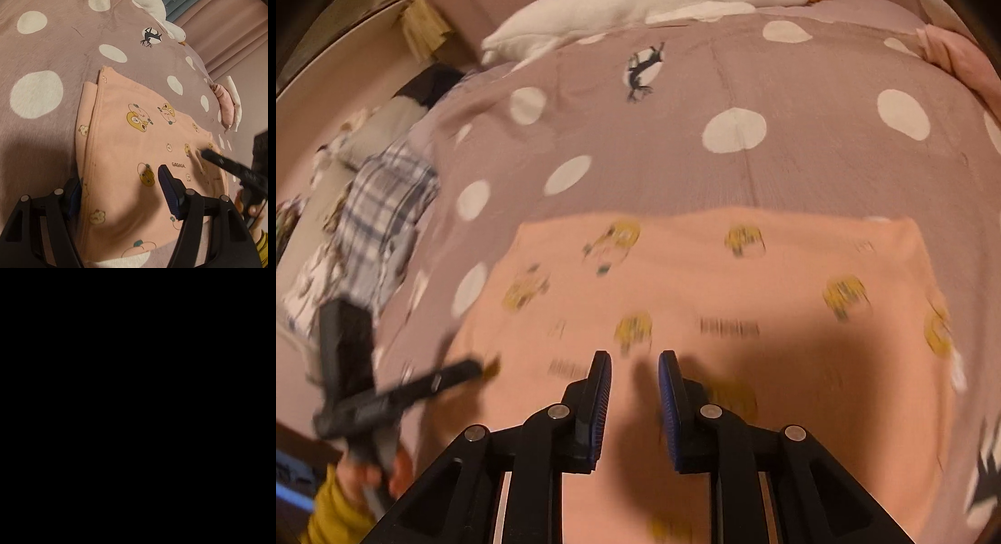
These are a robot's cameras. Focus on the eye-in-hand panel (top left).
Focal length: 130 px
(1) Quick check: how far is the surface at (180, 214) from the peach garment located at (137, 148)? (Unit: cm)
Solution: 8.2 centimeters
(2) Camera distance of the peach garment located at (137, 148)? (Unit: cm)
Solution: 13.4 centimeters
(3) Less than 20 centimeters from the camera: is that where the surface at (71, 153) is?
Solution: Yes
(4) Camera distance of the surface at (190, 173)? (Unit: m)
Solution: 0.183 meters
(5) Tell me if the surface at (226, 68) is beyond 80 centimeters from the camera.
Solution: Yes
